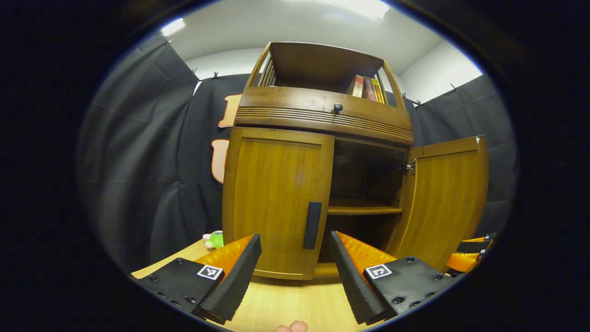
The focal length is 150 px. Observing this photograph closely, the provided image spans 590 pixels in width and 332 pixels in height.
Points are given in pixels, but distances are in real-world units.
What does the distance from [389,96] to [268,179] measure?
117.1 centimetres

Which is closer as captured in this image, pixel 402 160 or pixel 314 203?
pixel 314 203

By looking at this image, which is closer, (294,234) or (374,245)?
(294,234)

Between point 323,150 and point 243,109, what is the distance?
270 mm

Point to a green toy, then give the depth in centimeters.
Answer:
(213, 240), 54.5 centimeters

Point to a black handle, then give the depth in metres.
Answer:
[312, 225], 0.337 metres

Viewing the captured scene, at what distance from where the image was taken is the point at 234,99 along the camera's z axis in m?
0.904

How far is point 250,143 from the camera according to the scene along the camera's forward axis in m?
0.381

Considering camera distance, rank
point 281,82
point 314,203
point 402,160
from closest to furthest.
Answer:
point 314,203
point 402,160
point 281,82

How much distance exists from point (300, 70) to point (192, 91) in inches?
35.84

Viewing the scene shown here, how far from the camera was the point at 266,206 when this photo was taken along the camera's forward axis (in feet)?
1.228

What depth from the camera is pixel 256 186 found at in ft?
1.234

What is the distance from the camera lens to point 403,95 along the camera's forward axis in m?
0.953

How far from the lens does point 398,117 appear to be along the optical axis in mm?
376

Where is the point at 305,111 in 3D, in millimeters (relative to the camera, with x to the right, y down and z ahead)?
(32, -182, 384)

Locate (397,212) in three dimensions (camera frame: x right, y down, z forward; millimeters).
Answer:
(334, 161, 373)

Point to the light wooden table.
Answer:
(286, 304)

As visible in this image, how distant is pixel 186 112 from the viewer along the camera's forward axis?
843 millimetres

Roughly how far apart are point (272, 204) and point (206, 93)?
46.66 inches

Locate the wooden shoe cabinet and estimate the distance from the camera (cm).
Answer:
[322,110], 38.4 cm

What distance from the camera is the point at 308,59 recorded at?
0.585m
